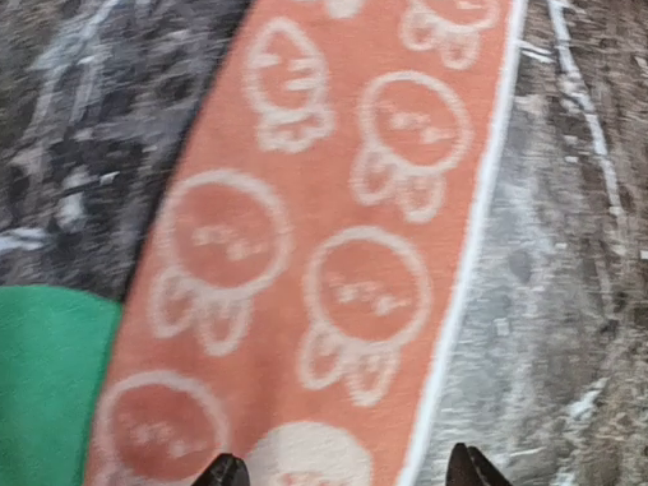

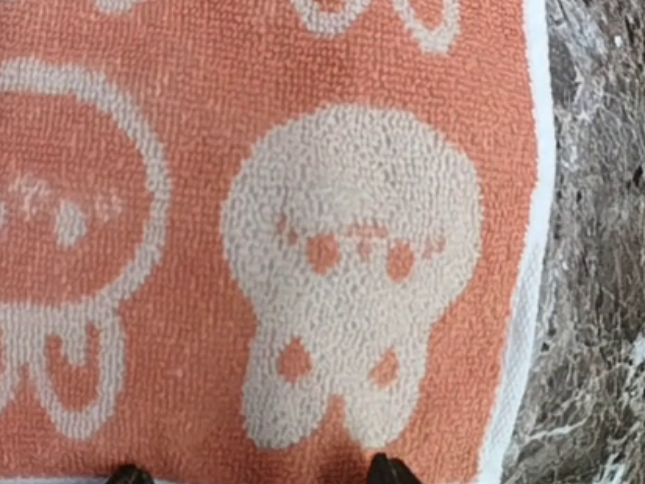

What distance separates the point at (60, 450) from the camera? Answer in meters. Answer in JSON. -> {"answer_m": 0.088}
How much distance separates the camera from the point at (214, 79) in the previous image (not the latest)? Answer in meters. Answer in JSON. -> {"answer_m": 0.181}
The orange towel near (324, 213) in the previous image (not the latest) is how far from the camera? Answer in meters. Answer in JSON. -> {"answer_m": 0.174}
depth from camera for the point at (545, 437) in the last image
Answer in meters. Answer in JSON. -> {"answer_m": 0.123}
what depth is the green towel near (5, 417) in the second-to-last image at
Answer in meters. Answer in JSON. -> {"answer_m": 0.136}
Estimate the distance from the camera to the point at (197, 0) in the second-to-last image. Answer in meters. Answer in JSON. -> {"answer_m": 0.186}
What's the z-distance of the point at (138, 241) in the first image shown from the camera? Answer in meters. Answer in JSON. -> {"answer_m": 0.167}
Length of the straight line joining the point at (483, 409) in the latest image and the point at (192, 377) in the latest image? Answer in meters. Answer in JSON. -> {"answer_m": 0.061}
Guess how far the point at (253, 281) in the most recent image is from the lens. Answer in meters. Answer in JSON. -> {"answer_m": 0.094}
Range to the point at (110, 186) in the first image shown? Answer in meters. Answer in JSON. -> {"answer_m": 0.169}
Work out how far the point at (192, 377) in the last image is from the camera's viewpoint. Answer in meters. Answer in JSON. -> {"answer_m": 0.093}
